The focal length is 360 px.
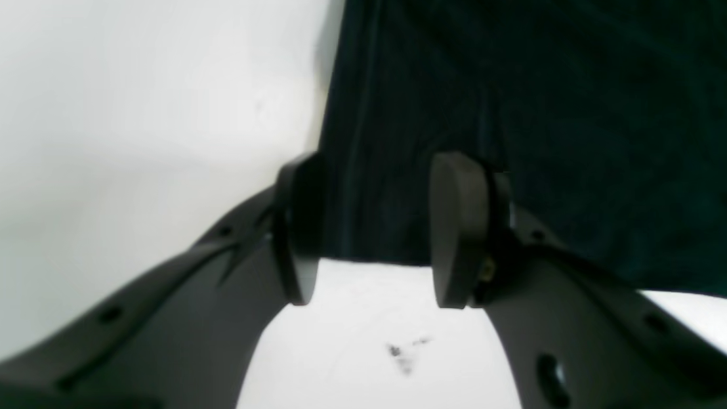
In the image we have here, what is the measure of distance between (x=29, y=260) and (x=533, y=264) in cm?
19.2

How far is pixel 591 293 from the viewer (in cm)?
6.2

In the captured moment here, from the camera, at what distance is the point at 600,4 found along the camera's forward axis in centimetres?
16.9

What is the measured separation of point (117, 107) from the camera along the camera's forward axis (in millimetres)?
163

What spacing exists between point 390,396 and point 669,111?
0.599 ft

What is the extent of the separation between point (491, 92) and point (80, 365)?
0.17m

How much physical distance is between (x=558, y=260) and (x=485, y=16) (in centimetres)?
14.2

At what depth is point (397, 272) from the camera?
15.2 centimetres

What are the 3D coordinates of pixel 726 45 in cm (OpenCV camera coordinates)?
(18.2, -8.0, 16.5)

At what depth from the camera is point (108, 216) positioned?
0.16 metres

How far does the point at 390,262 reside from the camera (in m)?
0.15

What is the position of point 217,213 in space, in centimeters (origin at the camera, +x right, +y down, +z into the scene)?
(-6.2, 0.4, 15.6)

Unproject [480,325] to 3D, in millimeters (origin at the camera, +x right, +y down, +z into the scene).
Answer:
(50, 51, 148)

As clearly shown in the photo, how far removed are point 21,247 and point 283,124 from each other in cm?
11.9

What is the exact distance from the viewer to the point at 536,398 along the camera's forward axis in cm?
7.5

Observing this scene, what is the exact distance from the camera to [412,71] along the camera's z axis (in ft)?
0.54

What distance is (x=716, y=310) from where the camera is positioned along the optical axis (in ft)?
0.48

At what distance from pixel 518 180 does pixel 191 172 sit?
143 mm
